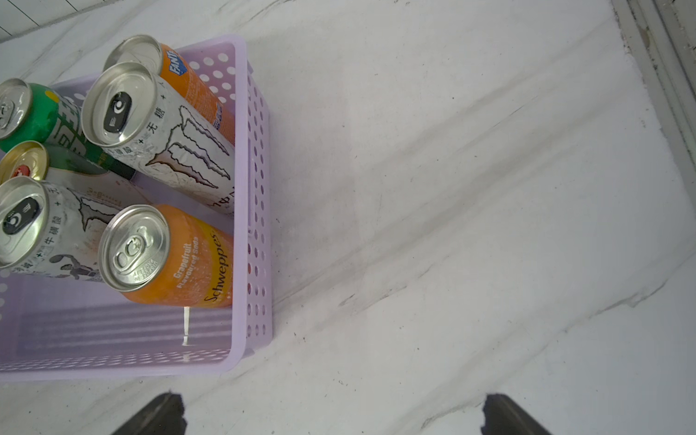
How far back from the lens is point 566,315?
244 mm
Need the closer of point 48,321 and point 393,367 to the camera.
point 393,367
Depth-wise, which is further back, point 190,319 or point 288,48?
point 288,48
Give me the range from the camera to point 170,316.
300 mm
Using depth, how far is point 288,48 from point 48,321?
389 mm
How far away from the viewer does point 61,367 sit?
232 mm
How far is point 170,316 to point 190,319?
24 mm
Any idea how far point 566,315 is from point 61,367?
398 mm
